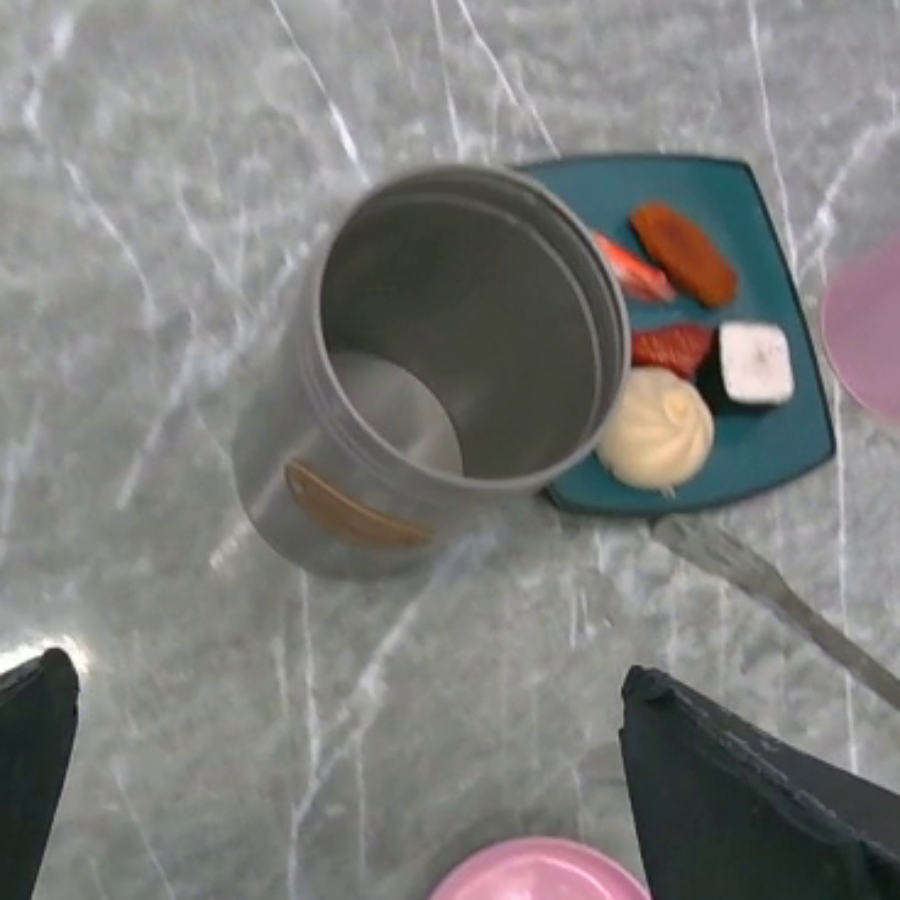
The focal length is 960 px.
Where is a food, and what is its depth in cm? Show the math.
Location: (683, 248)
Opposite edges: (643, 203), (725, 303)
Size in the image = √((725 − 643)² + (303 − 203)²) = 129 px
Physical size ≈ 6.6 cm
Depth = focal length × physical size ÷ size in the image = 960 × 6.6 ÷ 129 = 49.1 cm
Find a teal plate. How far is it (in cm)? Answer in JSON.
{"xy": [764, 448], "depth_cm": 48.2}
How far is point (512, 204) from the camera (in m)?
0.314
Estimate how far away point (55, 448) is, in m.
0.399
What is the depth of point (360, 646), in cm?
42.1
